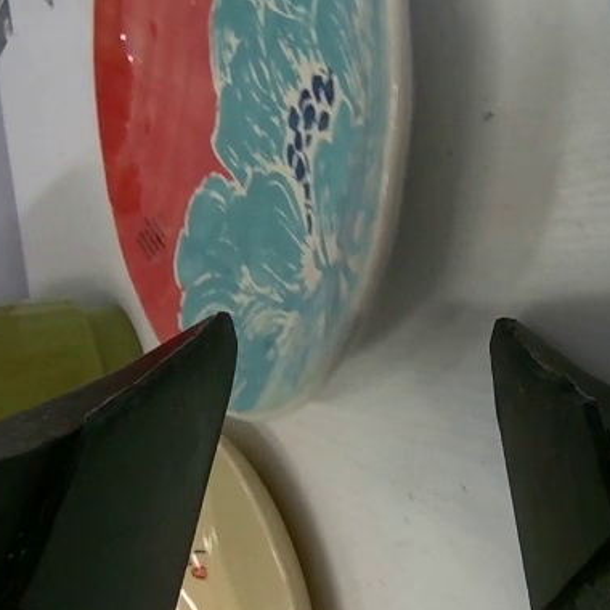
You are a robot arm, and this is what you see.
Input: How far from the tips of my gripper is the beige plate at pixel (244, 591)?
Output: 7.8 inches
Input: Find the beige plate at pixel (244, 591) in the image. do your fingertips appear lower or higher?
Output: higher
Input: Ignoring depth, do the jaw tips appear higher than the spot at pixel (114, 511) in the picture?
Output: yes
